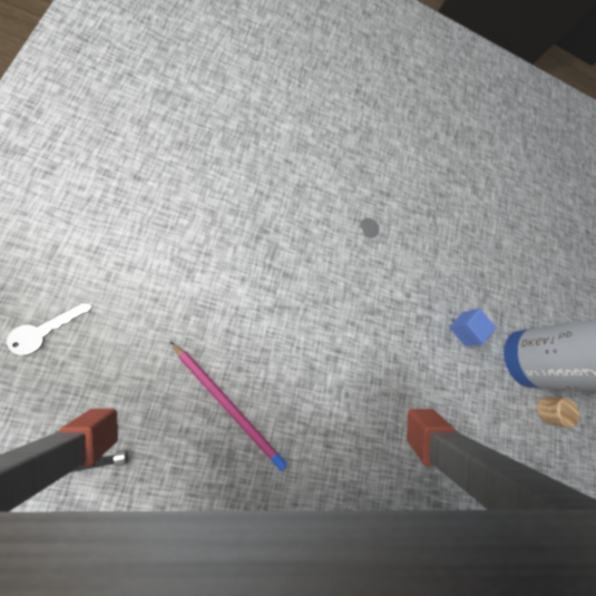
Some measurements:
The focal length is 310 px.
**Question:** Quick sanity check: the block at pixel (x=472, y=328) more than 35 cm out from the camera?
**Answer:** nope

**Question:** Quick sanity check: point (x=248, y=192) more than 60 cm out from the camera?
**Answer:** nope

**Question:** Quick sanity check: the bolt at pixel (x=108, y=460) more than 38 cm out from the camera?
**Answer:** nope

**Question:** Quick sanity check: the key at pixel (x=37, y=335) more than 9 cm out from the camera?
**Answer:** yep

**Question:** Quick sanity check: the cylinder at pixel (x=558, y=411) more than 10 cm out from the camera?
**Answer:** yep

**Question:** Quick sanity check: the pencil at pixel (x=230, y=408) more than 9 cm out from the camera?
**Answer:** yep

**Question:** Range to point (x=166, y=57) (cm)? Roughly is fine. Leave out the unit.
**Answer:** 28

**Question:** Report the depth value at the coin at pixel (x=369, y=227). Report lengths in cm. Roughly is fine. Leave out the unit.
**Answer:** 29

